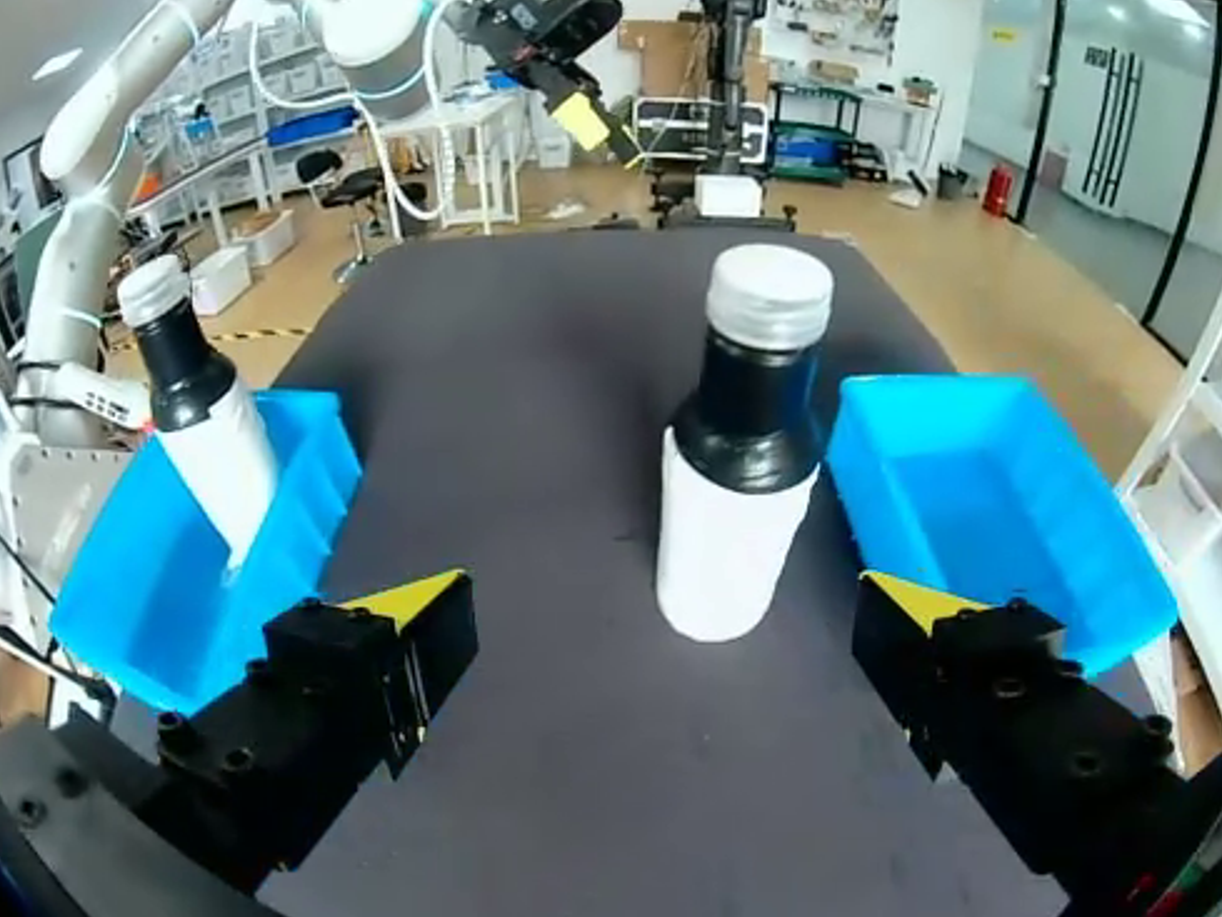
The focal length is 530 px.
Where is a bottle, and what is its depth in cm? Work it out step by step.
Position in the image: (743, 443)
Edges: (666, 438), (820, 448)
Span in the image = sqrt((820 - 666)**2 + (448 - 438)**2) = 154 px
Physical span ~ 5.9 cm
Depth = focal length * physical span / span in the image = 530 * 5.9 / 154 = 20.3 cm
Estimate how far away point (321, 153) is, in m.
1.93
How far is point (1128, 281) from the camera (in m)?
2.57
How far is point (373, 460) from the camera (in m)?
0.34
